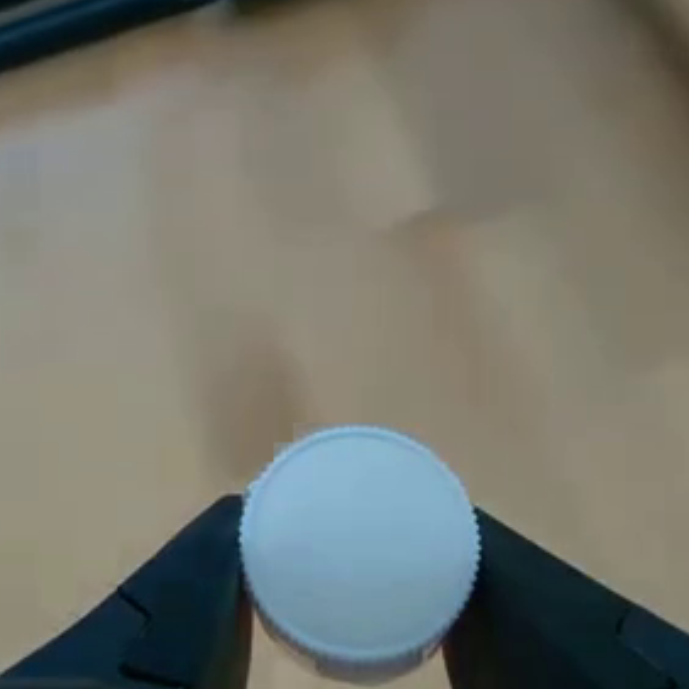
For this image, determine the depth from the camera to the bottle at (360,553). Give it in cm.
The camera is 8.6 centimetres from the bottle at (360,553).
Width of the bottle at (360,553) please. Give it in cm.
I'd put it at 2.7 centimetres.
